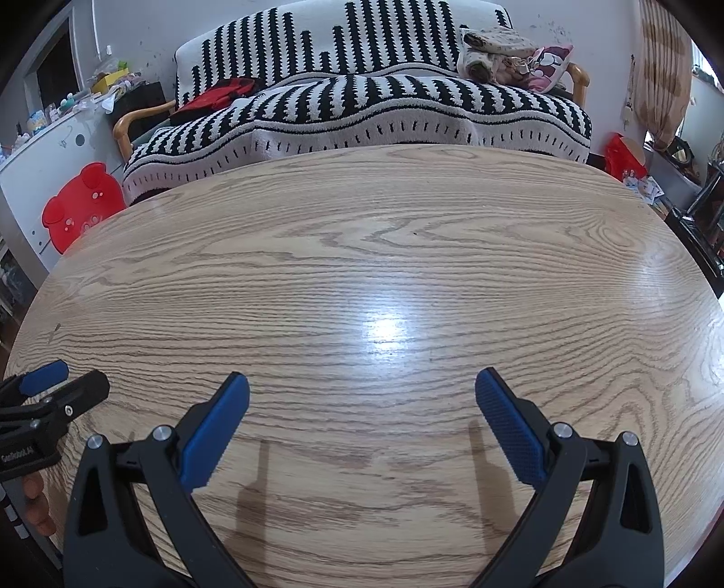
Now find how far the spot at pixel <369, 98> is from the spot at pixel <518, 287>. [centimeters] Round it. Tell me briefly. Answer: 66 cm
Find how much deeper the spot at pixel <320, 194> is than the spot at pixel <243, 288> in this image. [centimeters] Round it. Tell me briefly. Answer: About 8 cm further away.
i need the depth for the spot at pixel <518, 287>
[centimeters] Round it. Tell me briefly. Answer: That's 17 cm.
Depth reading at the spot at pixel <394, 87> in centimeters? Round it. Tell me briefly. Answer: About 59 cm.
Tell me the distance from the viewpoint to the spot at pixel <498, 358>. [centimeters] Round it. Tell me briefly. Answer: The spot at pixel <498, 358> sits about 14 cm away.
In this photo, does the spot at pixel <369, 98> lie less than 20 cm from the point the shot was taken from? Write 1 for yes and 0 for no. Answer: 0
